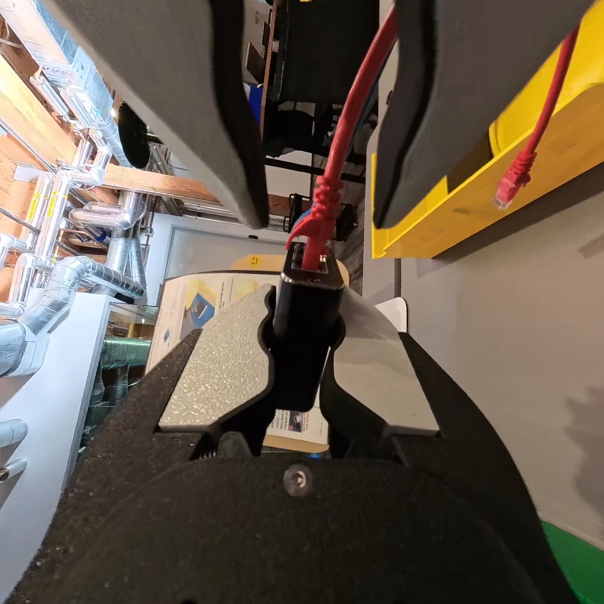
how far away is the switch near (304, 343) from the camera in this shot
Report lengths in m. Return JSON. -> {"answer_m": 0.09}
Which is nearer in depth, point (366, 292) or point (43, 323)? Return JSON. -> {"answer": "point (366, 292)"}
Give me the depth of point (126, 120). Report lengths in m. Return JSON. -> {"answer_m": 1.60}
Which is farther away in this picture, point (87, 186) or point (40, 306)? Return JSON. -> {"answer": "point (87, 186)"}
